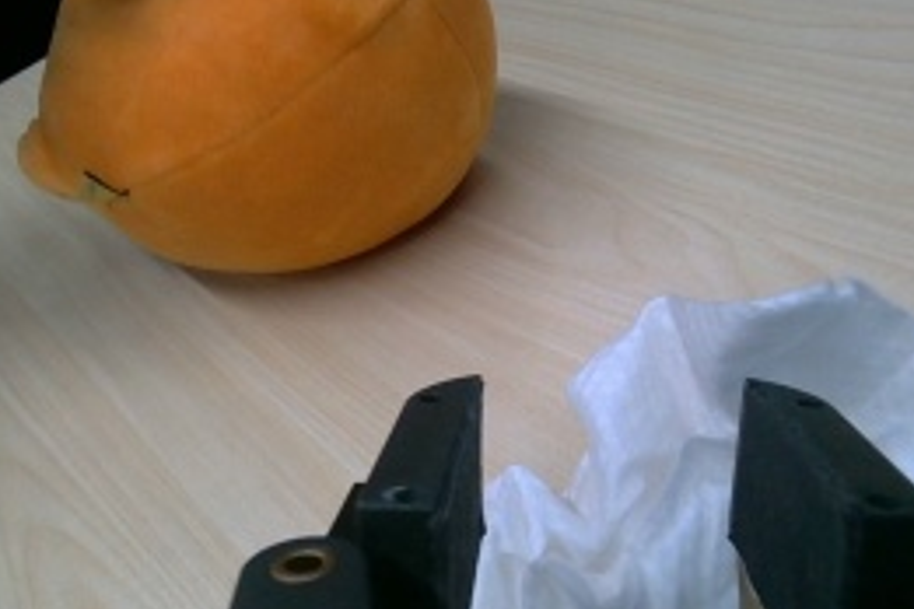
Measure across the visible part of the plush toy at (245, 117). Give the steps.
Real size ≈ 12.7 cm
Edges: (40, 117), (488, 117)
Size in pixels = 488 - 40 = 448 px
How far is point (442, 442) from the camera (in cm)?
8.1
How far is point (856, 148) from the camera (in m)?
0.222
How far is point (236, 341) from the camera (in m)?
0.242
